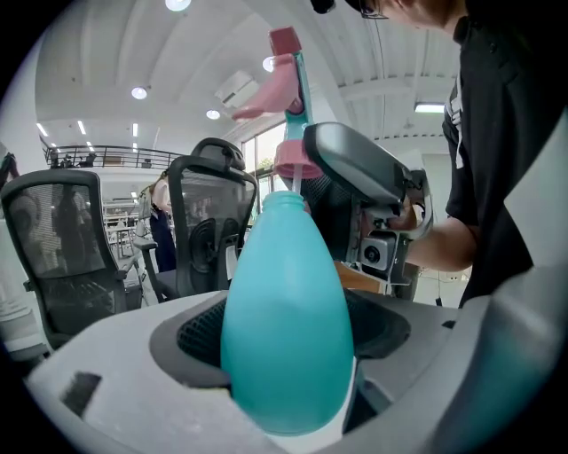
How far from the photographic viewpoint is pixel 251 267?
0.082 meters

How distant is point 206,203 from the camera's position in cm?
51.8

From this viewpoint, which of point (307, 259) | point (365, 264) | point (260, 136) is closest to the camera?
point (307, 259)

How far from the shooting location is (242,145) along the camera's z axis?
568.1 cm

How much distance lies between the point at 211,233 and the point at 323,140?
2.123 ft

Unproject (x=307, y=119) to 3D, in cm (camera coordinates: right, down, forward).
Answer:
(1.8, -8.1, 8.5)

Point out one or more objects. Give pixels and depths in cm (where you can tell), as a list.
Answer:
- railed gallery (107,157)
- teal spray bottle (287,301): 6.7 cm

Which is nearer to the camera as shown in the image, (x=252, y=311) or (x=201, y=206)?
(x=252, y=311)

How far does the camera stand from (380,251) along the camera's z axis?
0.357 ft

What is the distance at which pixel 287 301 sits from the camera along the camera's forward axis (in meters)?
0.067

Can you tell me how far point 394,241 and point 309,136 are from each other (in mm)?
118

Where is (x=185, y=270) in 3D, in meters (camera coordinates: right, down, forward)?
(-0.404, 0.187, 0.461)

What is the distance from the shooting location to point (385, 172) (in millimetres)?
69

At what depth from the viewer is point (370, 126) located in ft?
6.782

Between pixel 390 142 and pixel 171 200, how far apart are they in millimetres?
3860

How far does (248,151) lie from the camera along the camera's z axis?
18.328ft

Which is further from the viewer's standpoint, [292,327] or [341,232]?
[341,232]

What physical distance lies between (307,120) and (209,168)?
51.1 centimetres
